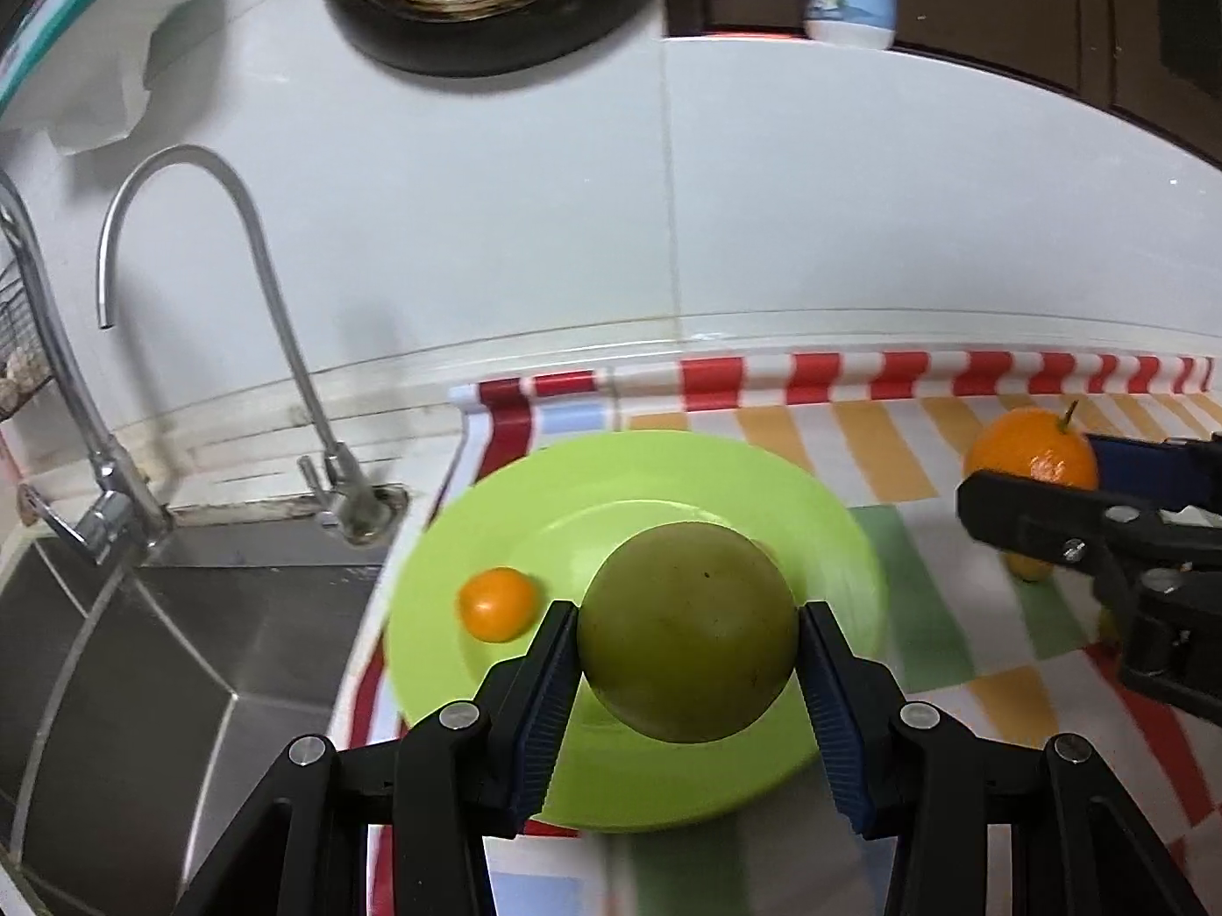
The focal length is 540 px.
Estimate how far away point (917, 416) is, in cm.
35.3
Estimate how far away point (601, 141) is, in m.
0.272
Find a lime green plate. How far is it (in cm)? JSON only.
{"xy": [550, 515], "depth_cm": 27.8}
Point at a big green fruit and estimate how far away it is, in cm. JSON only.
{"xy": [686, 622], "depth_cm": 9.5}
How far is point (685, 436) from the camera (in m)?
0.310
